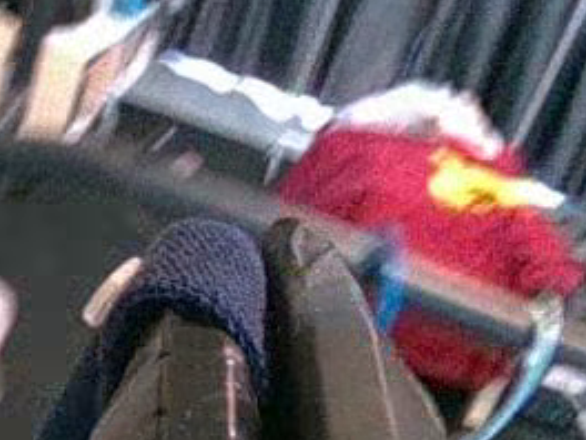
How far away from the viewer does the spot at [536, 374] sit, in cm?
37 cm

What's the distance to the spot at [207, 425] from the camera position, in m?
0.07 m

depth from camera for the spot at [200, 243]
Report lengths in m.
0.09 m

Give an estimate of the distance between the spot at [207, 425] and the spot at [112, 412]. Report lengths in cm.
1 cm

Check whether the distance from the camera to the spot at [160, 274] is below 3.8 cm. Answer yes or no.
no

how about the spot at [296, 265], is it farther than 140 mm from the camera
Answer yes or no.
no

